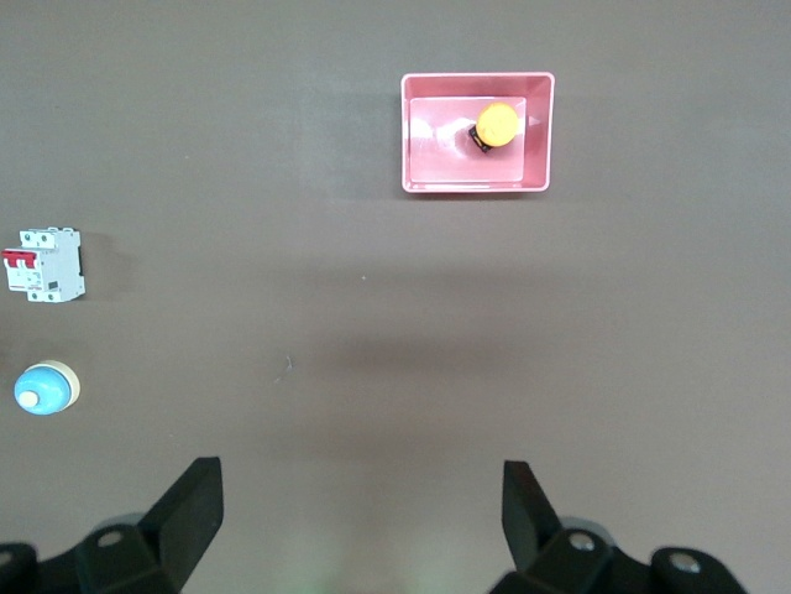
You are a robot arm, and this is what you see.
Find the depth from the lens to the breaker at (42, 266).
Approximately 49.7 centimeters.

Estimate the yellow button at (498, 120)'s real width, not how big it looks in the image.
Approximately 4.0 centimeters.

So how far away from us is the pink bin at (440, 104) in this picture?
Approximately 51.6 centimeters.

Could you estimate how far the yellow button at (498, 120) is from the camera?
Approximately 44.3 centimeters.

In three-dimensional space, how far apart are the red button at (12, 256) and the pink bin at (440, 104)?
Approximately 47.1 centimeters.

